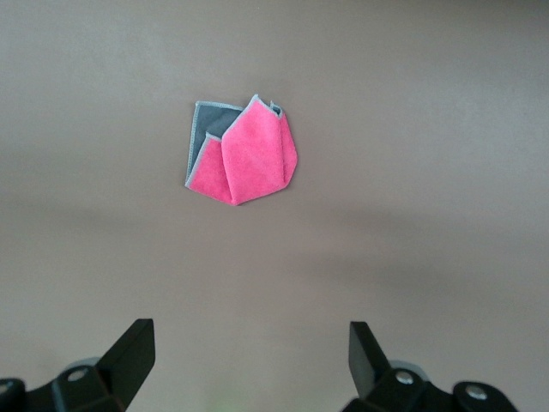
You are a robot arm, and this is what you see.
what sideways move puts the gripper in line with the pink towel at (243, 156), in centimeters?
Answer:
Roughly 3.6 cm left for the pink towel at (243, 156).
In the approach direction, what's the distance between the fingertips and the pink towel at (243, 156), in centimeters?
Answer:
35.0 cm along the approach axis.
